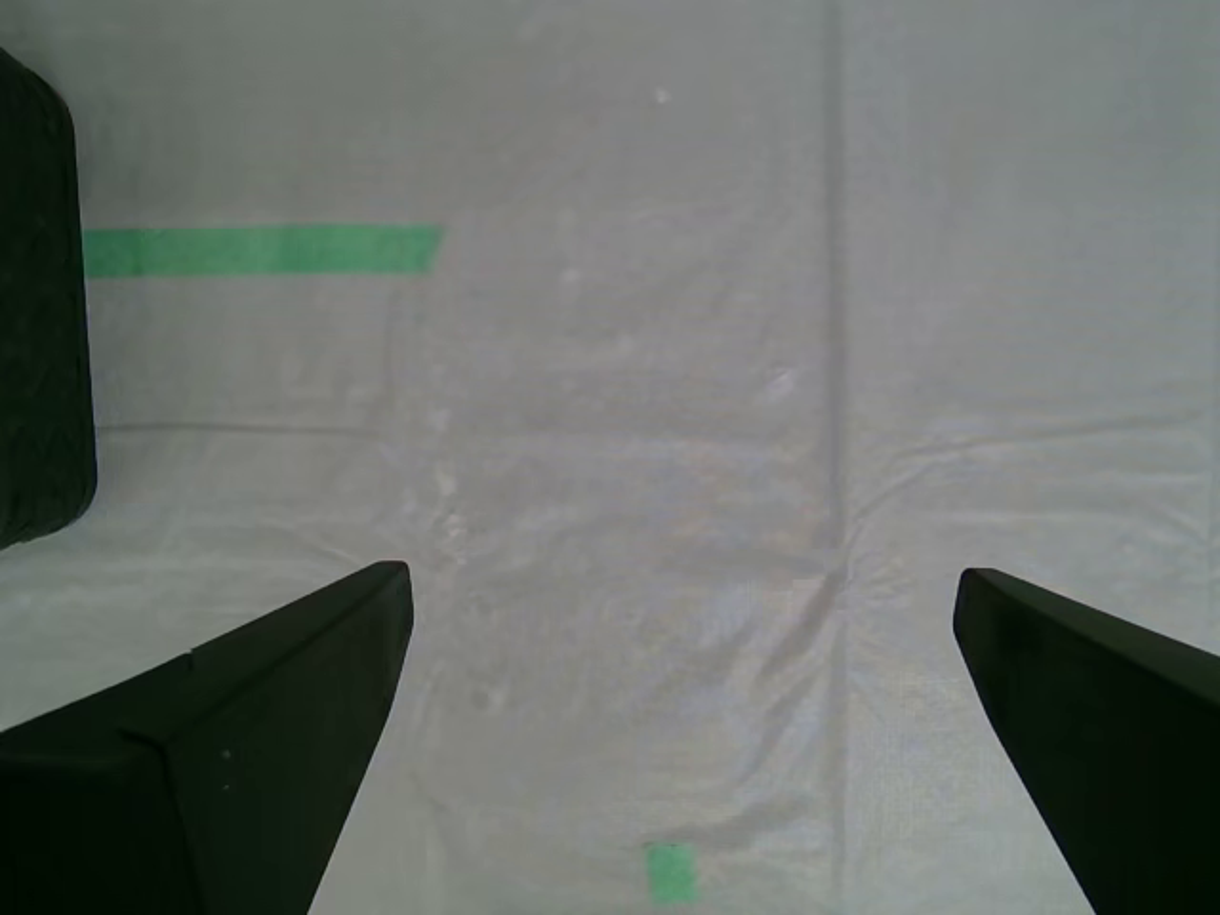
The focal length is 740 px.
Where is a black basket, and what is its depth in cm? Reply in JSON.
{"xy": [48, 452], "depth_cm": 26.0}
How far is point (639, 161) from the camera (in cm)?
29.7
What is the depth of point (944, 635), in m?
0.318
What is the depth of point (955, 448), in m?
0.314
